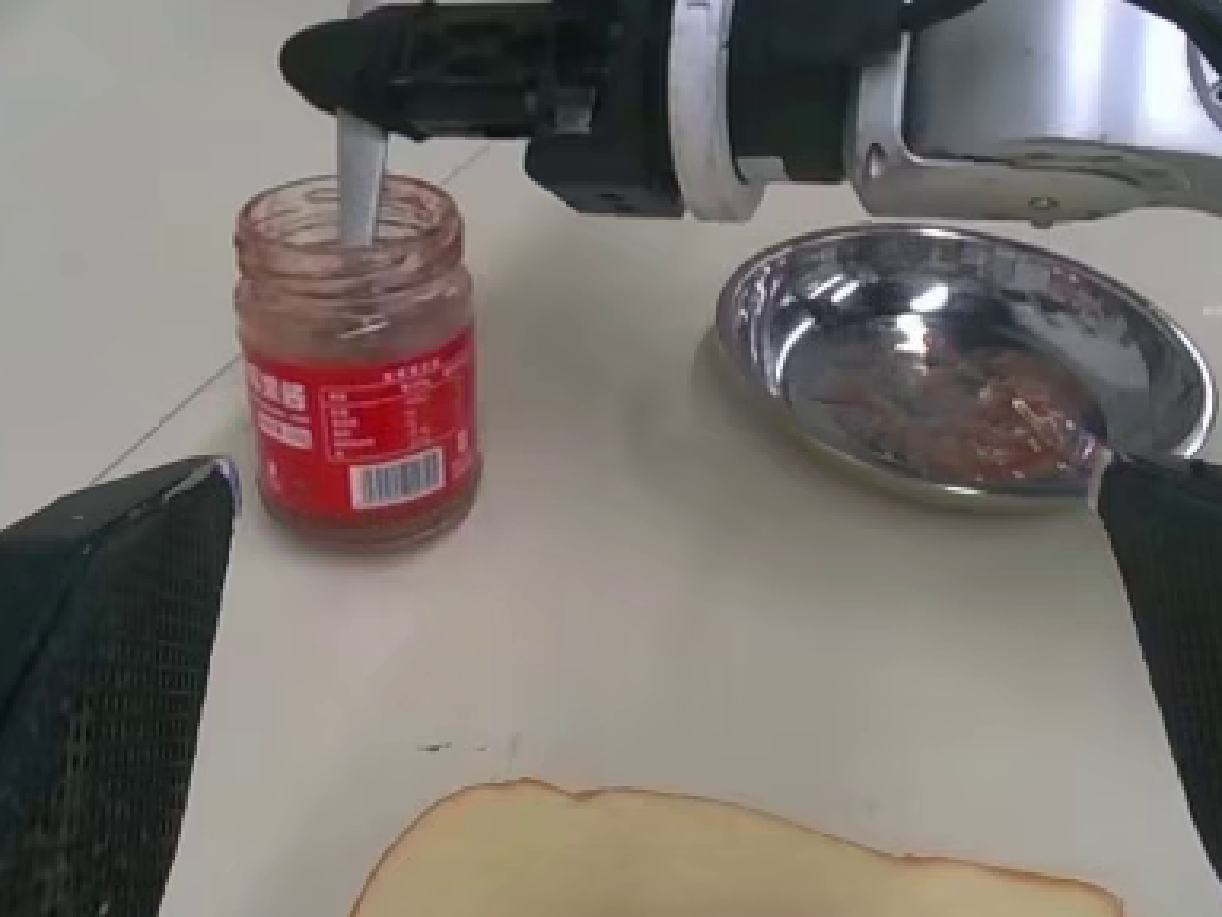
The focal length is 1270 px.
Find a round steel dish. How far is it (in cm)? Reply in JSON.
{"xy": [965, 367], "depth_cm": 38.0}
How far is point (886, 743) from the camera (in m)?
0.267
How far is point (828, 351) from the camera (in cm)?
38.3
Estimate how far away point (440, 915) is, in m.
0.219
